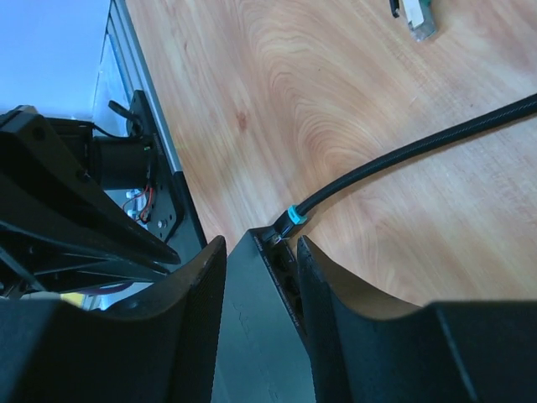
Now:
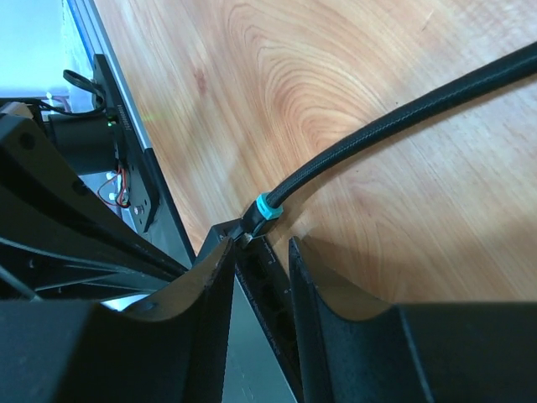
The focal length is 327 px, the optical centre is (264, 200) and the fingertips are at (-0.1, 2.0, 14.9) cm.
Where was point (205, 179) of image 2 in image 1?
[236, 198]
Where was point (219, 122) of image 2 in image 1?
[255, 153]
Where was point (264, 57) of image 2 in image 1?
[300, 110]
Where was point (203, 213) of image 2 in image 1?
[228, 226]
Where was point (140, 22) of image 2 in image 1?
[189, 71]
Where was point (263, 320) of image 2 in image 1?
[286, 300]
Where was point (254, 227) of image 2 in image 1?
[283, 230]
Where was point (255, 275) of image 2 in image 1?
[279, 268]
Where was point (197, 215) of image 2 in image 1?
[222, 227]
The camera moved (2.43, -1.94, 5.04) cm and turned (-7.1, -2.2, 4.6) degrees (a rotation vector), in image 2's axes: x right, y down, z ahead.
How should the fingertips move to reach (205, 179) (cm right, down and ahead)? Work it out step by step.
Same point in image 1: (236, 198)
Lens distortion: small
With the camera's turn undone = (236, 198) rotated by (7.1, 2.2, -4.6) degrees = (247, 159)
Shift in x = 247 − 205 = 42 px
Pixels from centre = 247 − 264 = -17 px
Depth = (focal length × move right − pixels from centre × move ahead) ÷ shift = (327 × 2.43 − (-17) × 5.04) ÷ 42 = (794.61 − (-85.68)) ÷ 42 = 880.29 ÷ 42 = 21.0 cm
Right of the camera = (x − centre x) × depth ÷ focal length = (205 − 264) × 21.0 ÷ 327 = -3.8 cm
Down from the camera = (y − centre y) × depth ÷ focal length = (179 − 200) × 21.0 ÷ 327 = -1.3 cm
From the fingertips = (right, down, depth) − fingertips = (-3.8, -1.3, 21.0) − (-0.1, 2.0, 14.9) = (-3.7, -3.3, 6.1) cm
Between the fingers? no
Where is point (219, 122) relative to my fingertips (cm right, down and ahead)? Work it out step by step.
Same point in image 1: (255, 153)
Lens distortion: small
With the camera's turn undone = (255, 153) rotated by (7.1, 2.2, -4.6) degrees = (262, 111)
Shift in x = 262 − 219 = 43 px
Pixels from centre = 262 − 264 = -2 px
Depth = (focal length × move right − pixels from centre × move ahead) ÷ shift = (327 × 2.43 − (-2) × 5.04) ÷ 43 = (794.61 − (-10.08)) ÷ 43 = 804.69 ÷ 43 = 18.7 cm
Right of the camera = (x − centre x) × depth ÷ focal length = (219 − 264) × 18.7 ÷ 327 = -2.6 cm
Down from the camera = (y − centre y) × depth ÷ focal length = (122 − 200) × 18.7 ÷ 327 = -4.5 cm
From the fingertips = (right, down, depth) − fingertips = (-2.6, -4.5, 18.7) − (-0.1, 2.0, 14.9) = (-2.5, -6.5, 3.8) cm
Between the fingers? no
